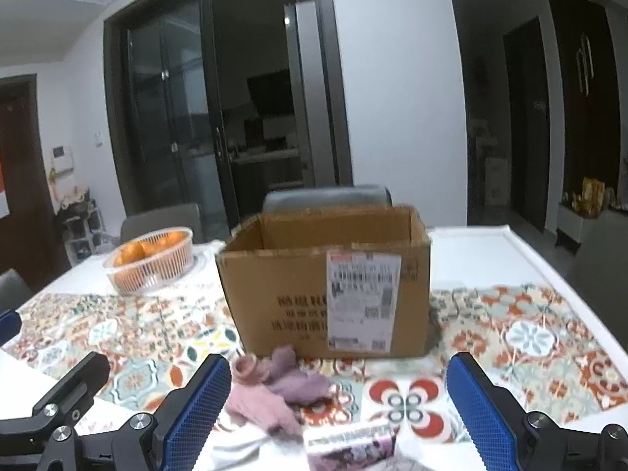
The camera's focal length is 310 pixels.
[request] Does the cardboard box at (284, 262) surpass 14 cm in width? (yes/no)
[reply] Yes
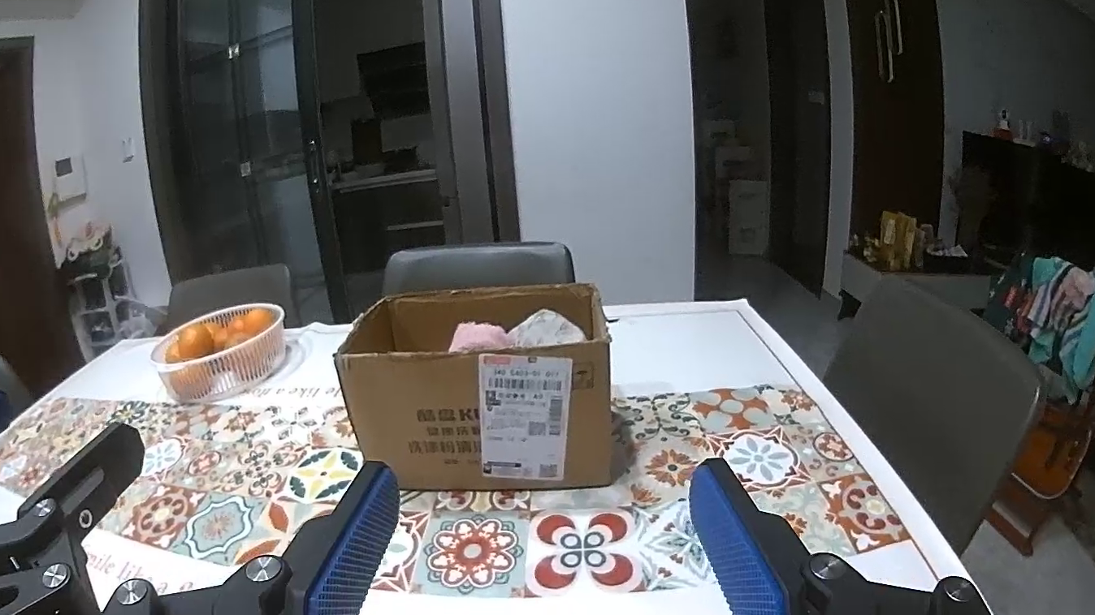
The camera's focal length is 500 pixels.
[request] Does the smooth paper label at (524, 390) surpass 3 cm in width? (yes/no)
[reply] Yes
